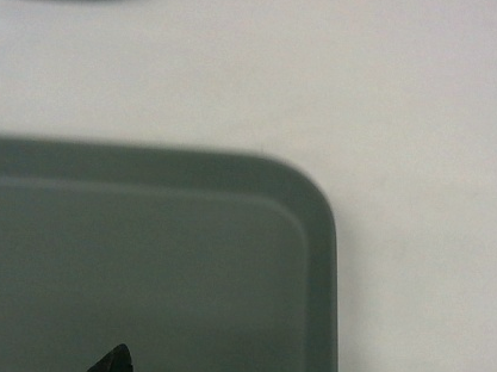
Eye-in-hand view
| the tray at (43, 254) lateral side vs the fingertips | left |
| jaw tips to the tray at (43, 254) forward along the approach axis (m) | 0.083 |
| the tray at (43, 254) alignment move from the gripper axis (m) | left by 0.103 / down by 0.025 |
